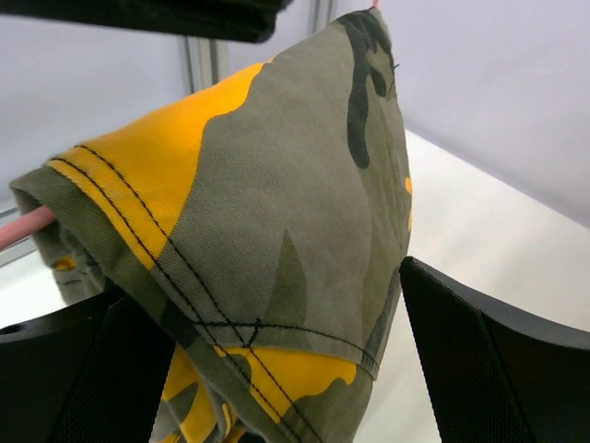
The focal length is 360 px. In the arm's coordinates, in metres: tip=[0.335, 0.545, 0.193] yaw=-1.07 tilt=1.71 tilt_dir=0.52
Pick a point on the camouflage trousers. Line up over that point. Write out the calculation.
Camouflage trousers: pixel (277, 232)
Going straight down, the gripper lands at: (296, 264)
Offset right in the image ≈ -0.009 m
Offset up in the image ≈ -0.003 m
Image right, in the arm's axes = (cos(yaw), sin(yaw)) = (cos(-1.07), sin(-1.07)) = (0.480, -0.877)
Image up, in the arm's axes = (-sin(yaw), cos(yaw)) = (0.877, 0.480)
Move = offset right × image right + offset up × image up = -0.009 × (0.480, -0.877) + (-0.003) × (0.877, 0.480) = (-0.007, 0.006) m
Goal = tip + move = (0.335, 0.545) + (-0.007, 0.006) = (0.328, 0.551) m
Length of the move = √((-0.007)² + 0.006²) = 0.009 m
Lined up before moving (within 0.02 m)? 0.009 < 0.02, so yes
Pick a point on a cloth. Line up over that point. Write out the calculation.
Cloth: pixel (295, 369)
Going straight down, the gripper lands at: (296, 264)
Offset right in the image ≈ 0.001 m
Offset up in the image ≈ -0.035 m
Image right, in the arm's axes = (cos(yaw), sin(yaw)) = (cos(-1.07), sin(-1.07)) = (0.480, -0.877)
Image up, in the arm's axes = (-sin(yaw), cos(yaw)) = (0.877, 0.480)
Move = offset right × image right + offset up × image up = 0.001 × (0.480, -0.877) + (-0.035) × (0.877, 0.480) = (-0.030, -0.018) m
Goal = tip + move = (0.335, 0.545) + (-0.030, -0.018) = (0.305, 0.527) m
Length of the move = √((-0.030)² + (-0.018)²) = 0.035 m
Lined up before moving (within 0.02 m)? 0.035 ≥ 0.02, so no
